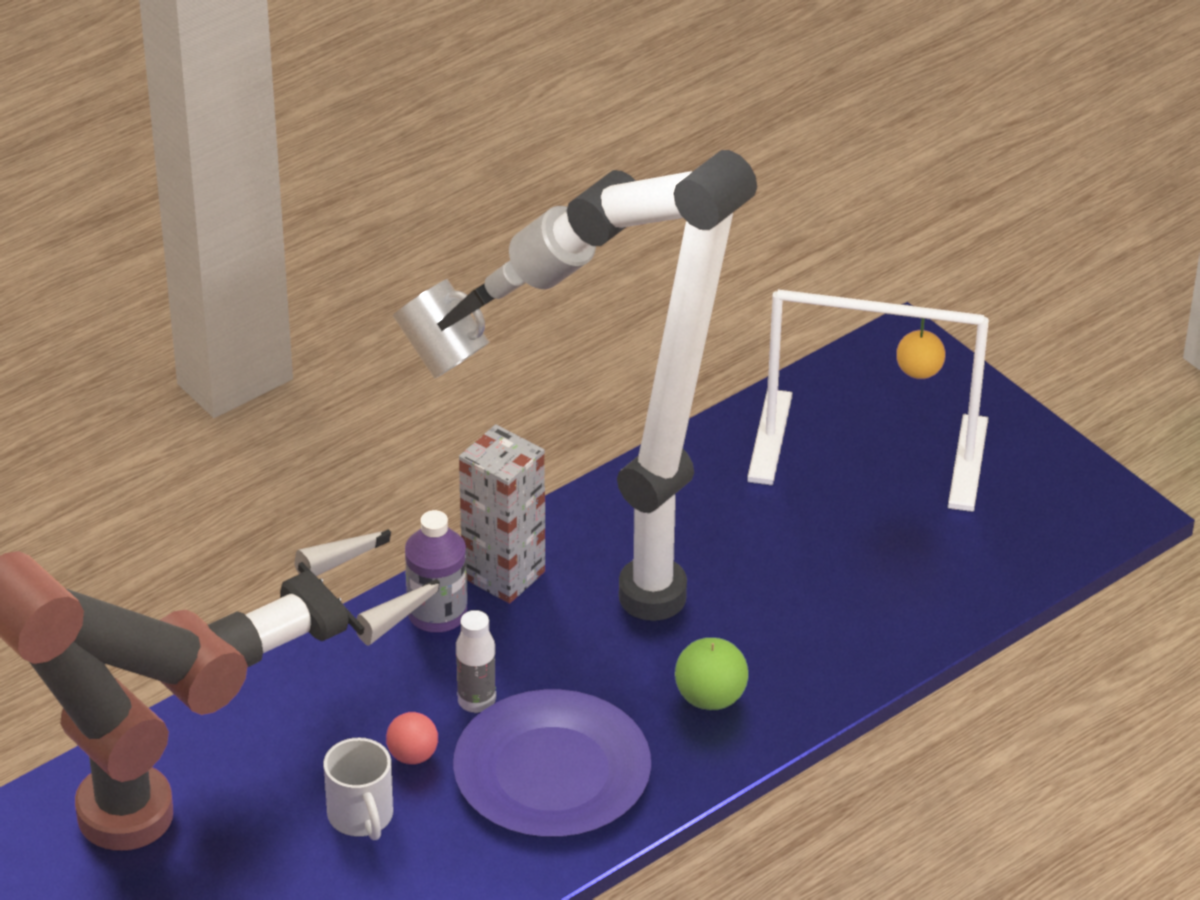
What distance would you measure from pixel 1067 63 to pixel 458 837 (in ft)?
8.632

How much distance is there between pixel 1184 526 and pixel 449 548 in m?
0.889

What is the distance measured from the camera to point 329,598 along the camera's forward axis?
12.721ft

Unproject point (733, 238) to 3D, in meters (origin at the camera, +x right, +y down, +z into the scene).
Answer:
(0.215, -0.340, 5.682)

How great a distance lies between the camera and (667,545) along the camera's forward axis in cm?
402.2

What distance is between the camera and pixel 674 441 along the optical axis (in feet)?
12.787

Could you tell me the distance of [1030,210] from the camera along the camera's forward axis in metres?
5.741

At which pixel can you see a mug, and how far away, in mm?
(358,787), 3781 mm

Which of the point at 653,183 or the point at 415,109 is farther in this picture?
the point at 415,109

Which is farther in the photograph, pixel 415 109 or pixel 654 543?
pixel 415 109

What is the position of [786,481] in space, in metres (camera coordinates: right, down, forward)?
(0.224, 0.038, 4.252)

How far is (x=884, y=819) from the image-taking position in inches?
187.96

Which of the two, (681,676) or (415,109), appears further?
(415,109)

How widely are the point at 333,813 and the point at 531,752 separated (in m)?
0.239

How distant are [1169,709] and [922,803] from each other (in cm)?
39.8

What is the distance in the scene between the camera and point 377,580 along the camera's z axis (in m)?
5.103

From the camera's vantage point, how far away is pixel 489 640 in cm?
391.3

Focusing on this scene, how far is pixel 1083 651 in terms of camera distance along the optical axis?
5009mm
